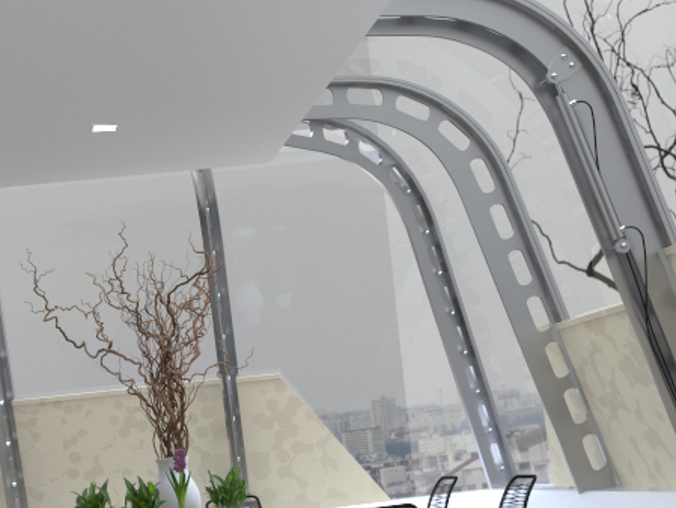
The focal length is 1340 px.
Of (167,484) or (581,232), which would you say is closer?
(167,484)

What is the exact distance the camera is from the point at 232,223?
946cm

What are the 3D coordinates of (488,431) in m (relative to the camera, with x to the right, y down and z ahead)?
(1.09, 1.29, 9.62)

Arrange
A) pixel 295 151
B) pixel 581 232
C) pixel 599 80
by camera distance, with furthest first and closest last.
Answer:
pixel 295 151
pixel 581 232
pixel 599 80

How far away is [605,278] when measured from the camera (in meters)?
7.15

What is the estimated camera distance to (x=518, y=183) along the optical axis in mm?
7812

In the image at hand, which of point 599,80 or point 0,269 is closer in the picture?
point 599,80

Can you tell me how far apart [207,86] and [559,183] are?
2053mm

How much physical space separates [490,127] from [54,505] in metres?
4.27

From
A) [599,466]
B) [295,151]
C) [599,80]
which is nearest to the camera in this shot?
[599,80]

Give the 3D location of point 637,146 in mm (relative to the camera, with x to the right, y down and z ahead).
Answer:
(1440, -518, 6334)

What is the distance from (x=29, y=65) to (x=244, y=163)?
241cm

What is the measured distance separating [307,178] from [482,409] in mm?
2094

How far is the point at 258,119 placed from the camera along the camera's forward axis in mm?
7153

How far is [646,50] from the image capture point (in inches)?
234

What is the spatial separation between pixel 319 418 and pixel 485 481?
1.31 m

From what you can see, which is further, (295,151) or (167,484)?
(295,151)

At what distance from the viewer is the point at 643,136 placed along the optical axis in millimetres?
6250

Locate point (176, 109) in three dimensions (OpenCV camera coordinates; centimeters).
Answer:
(-79, -72, 681)

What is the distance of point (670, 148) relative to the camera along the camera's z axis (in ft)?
19.9

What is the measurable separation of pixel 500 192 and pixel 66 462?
12.5 feet

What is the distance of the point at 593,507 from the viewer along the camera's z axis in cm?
720

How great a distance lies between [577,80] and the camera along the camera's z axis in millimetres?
6378
